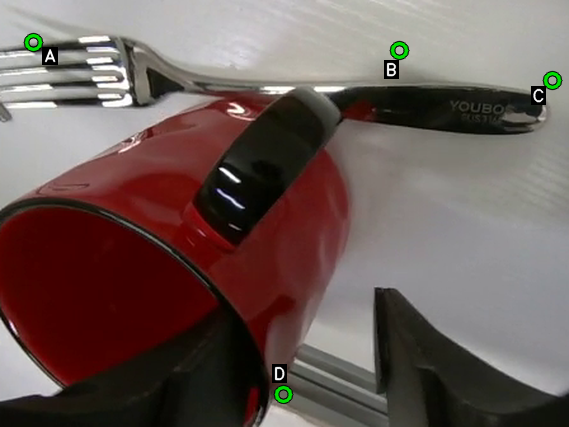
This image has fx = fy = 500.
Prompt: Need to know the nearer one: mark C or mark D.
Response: Mark C

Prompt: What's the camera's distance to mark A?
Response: 21.0 cm

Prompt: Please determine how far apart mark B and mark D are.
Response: 18.6 cm

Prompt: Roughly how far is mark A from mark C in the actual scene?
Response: 19.2 cm

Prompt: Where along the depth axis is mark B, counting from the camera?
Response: 15.2 cm

